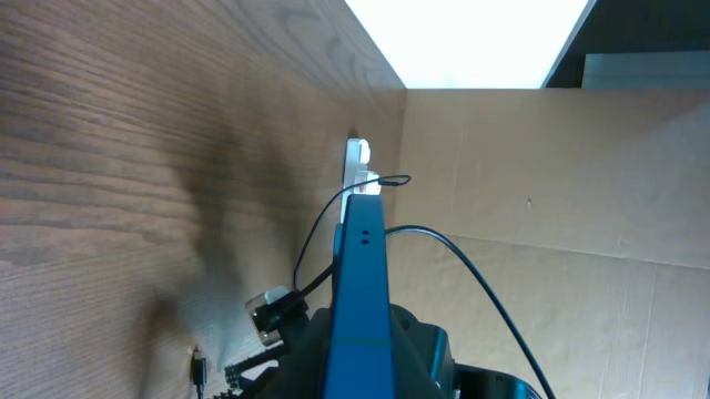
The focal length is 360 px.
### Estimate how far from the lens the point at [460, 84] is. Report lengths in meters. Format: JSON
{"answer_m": 0.981}

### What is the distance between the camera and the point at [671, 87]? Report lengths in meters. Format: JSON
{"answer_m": 0.830}

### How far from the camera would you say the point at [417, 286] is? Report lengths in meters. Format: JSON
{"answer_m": 1.026}

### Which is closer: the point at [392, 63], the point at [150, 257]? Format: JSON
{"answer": "point at [150, 257]"}

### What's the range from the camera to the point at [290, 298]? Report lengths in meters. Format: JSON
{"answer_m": 0.310}

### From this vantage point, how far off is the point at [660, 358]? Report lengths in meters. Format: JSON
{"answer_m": 0.847}

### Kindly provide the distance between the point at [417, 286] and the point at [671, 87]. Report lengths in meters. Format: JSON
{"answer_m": 0.782}

